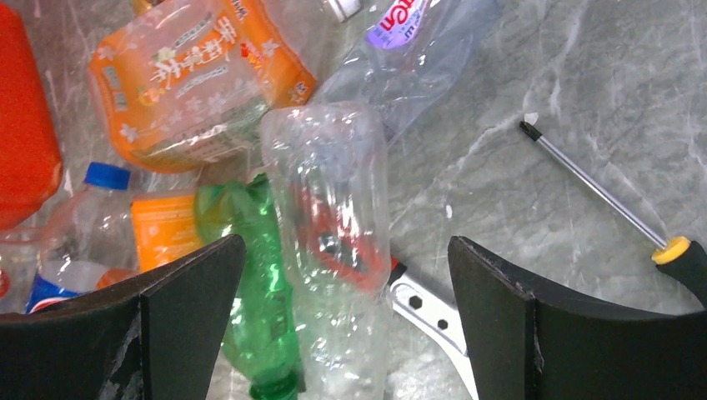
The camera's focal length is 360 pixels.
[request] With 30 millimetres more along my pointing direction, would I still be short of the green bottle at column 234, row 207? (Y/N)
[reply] Y
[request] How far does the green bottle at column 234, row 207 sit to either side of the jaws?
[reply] 68 millimetres to the left
